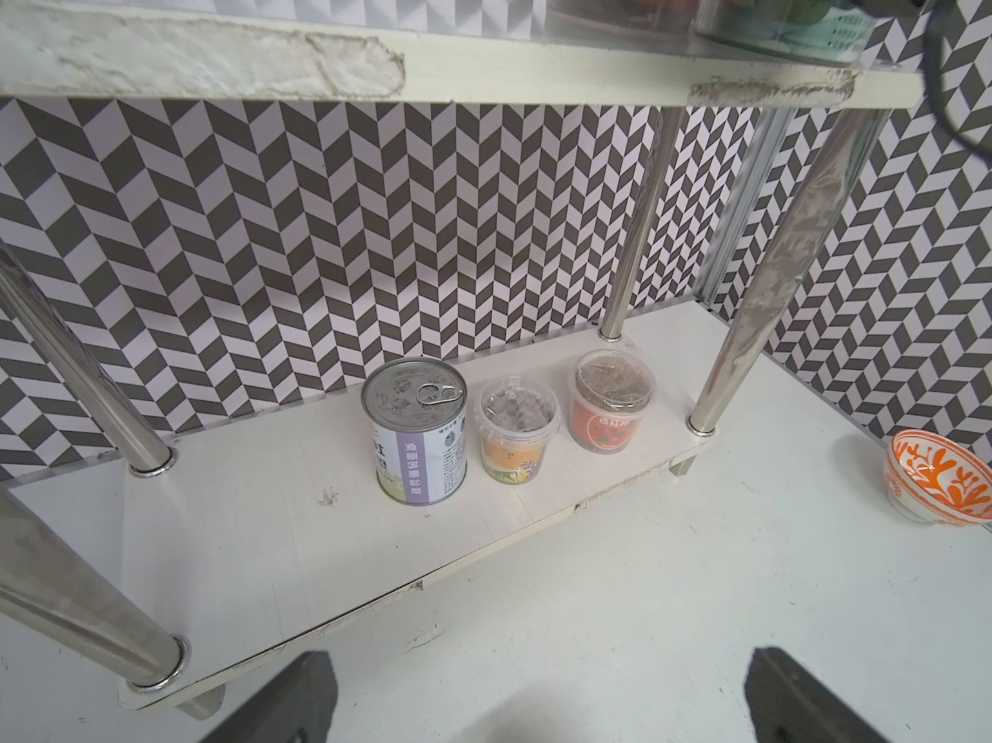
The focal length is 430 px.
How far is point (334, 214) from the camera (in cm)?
40.5
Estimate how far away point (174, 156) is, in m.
0.33
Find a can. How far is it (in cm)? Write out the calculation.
Pixel: (416, 390)
Endpoints: (373, 431), (464, 431)
Size in pixels = 464 - 373 = 91 px
Physical size ≈ 6.3 cm
Depth = focal length * physical size / size in pixels = 430 * 6.3 / 91 = 29.8 cm
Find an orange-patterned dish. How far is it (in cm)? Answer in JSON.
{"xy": [928, 465], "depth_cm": 50.2}
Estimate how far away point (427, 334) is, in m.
0.54
